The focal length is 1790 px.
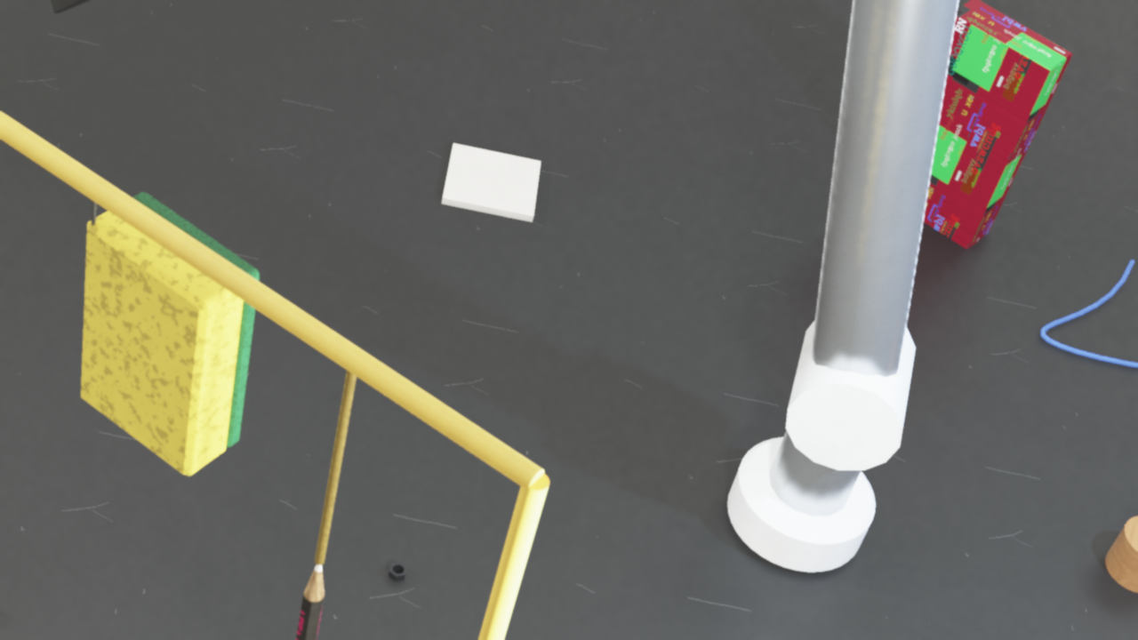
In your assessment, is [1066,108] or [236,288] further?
[1066,108]

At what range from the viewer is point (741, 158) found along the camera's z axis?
1.423 metres

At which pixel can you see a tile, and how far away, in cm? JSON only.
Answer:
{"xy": [492, 182], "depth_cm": 132.6}

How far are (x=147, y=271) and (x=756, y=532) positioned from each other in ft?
1.952

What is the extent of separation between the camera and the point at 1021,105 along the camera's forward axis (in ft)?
4.291

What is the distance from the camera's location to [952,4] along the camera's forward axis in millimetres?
881

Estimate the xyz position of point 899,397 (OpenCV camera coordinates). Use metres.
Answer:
(0.190, 0.045, 1.030)

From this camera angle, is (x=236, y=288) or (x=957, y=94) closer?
(x=236, y=288)

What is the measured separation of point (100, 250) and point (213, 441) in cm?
8.2

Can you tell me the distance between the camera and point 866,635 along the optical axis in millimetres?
1086

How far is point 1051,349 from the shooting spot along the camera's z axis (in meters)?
1.325

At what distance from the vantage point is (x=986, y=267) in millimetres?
1383

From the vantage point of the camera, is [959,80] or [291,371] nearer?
[291,371]

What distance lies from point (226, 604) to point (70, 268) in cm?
29.2

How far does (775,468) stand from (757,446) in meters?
0.034

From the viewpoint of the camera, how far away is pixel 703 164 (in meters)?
1.407

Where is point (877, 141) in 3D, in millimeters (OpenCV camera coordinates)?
(159, -92, 923)

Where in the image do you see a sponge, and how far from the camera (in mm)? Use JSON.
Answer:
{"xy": [164, 341], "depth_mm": 600}

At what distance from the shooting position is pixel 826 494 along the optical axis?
3.571 feet
